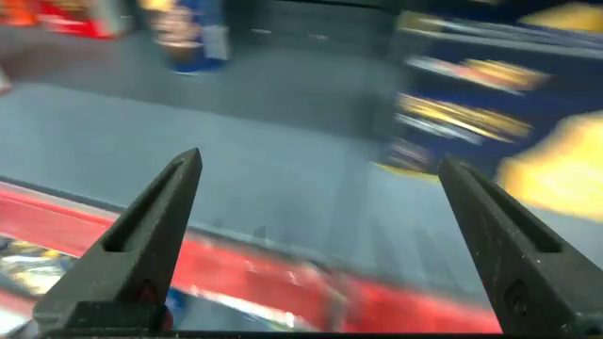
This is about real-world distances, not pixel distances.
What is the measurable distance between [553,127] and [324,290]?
0.185 m

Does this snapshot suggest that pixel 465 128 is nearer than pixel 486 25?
No

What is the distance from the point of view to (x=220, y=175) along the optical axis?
255 millimetres

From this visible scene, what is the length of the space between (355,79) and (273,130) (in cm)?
13.3

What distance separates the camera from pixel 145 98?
33.4 centimetres

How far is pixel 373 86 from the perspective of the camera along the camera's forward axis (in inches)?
14.02

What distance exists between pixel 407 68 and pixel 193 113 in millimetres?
211

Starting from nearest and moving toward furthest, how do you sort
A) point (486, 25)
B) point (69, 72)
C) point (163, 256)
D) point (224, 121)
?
point (163, 256) < point (486, 25) < point (224, 121) < point (69, 72)

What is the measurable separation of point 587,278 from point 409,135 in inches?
6.86

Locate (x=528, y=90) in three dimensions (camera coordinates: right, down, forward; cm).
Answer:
(14.1, -4.8, 19.2)

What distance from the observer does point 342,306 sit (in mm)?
199

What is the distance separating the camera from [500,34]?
0.596 ft

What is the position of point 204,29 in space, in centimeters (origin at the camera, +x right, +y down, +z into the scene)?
(-10.4, -15.1, 33.6)

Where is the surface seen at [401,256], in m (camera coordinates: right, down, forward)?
(0.067, 0.059, 0.207)

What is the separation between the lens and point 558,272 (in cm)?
7.2

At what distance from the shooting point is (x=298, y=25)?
40.1 cm

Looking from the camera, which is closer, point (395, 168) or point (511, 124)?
point (511, 124)

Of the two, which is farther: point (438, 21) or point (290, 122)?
point (290, 122)

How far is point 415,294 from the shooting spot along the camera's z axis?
0.191 meters

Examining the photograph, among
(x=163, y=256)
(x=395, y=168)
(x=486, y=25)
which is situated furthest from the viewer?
(x=395, y=168)

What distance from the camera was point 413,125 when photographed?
22.9 centimetres

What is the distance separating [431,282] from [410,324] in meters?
0.029

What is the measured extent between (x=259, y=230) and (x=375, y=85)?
228mm
